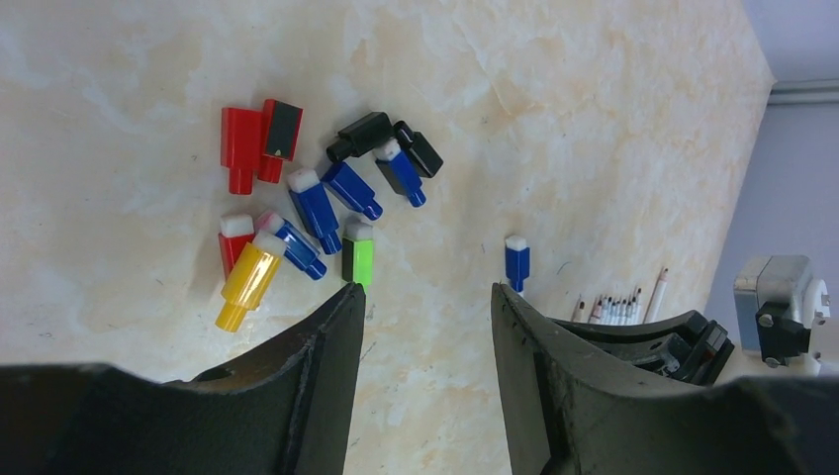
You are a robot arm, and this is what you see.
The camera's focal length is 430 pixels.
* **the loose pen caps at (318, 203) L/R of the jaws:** left
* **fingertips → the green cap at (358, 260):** 2.8 inches
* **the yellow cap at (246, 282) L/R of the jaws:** left
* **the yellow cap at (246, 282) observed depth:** 6.6 inches
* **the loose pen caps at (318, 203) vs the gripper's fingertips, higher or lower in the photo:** higher
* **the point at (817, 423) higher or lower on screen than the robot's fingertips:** lower
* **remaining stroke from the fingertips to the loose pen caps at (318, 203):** 2.2 inches
